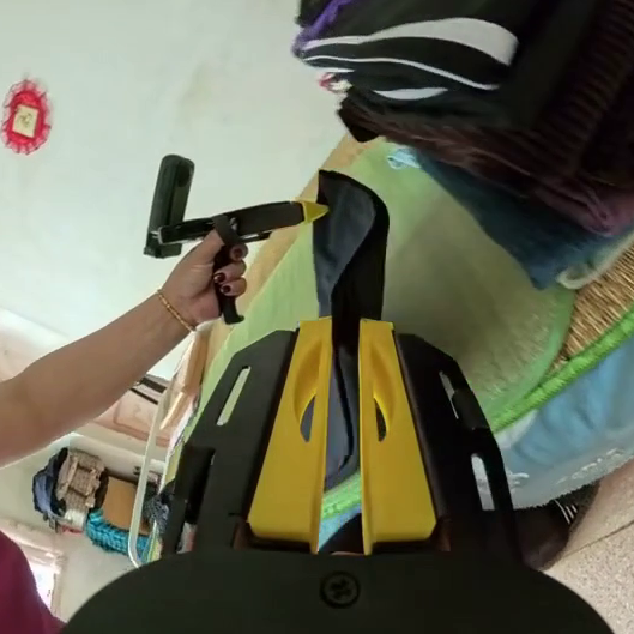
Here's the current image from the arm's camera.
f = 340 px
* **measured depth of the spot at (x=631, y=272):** 23.9 centimeters
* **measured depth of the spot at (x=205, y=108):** 105.8 centimeters
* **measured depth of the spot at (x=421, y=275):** 53.7 centimeters
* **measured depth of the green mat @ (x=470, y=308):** 42.2 centimeters
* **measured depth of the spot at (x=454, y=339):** 42.7 centimeters
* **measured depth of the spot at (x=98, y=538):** 293.2 centimeters
